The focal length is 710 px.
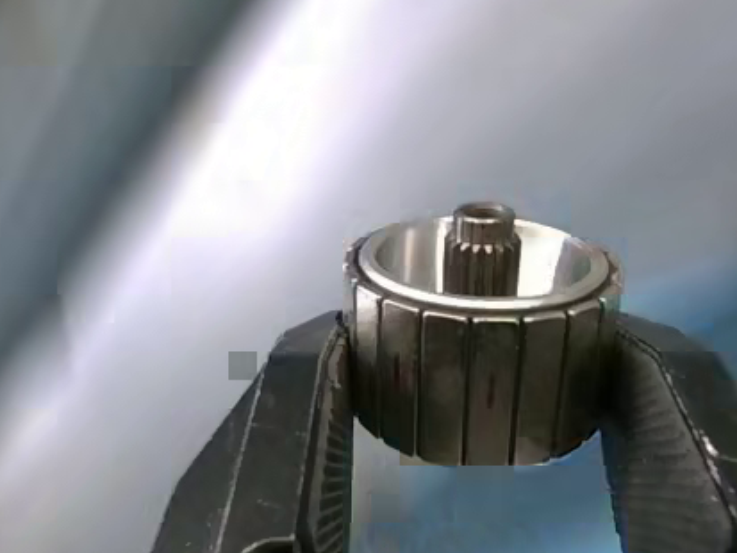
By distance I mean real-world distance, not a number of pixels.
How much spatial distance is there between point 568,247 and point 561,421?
0.091 ft

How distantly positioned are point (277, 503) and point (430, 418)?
0.089 ft

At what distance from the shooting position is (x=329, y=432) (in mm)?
73

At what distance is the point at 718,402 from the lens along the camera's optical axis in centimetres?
7.1

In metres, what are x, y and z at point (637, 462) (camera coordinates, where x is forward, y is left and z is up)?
(0.080, -0.031, -0.021)

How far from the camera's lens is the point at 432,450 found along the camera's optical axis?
88 millimetres

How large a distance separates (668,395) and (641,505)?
0.014 metres

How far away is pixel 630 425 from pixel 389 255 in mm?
39

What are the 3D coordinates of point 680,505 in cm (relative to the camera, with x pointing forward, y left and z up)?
(6.8, -3.1, -2.3)

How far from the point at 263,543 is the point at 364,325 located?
0.032 m

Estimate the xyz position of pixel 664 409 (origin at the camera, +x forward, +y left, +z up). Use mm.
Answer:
(74, -31, -14)

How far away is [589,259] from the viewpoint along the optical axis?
0.305 ft

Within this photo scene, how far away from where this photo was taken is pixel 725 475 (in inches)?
2.50

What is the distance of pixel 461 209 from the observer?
3.75 inches

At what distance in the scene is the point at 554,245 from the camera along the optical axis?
104 mm

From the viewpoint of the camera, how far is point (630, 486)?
8.2 cm

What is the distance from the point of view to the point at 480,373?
8.1cm
